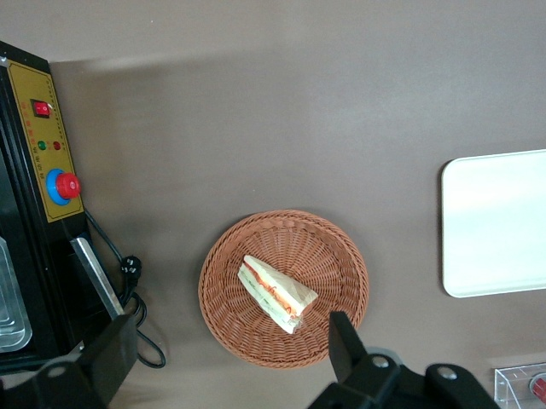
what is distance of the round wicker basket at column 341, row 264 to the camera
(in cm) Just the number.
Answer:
59.4
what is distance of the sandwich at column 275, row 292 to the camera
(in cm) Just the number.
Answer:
52.8
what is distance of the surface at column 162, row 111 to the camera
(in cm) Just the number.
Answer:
56.4
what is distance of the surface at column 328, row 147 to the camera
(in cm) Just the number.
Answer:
58.1
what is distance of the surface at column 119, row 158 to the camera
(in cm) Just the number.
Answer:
57.6
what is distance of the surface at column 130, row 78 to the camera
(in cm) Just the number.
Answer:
55.3
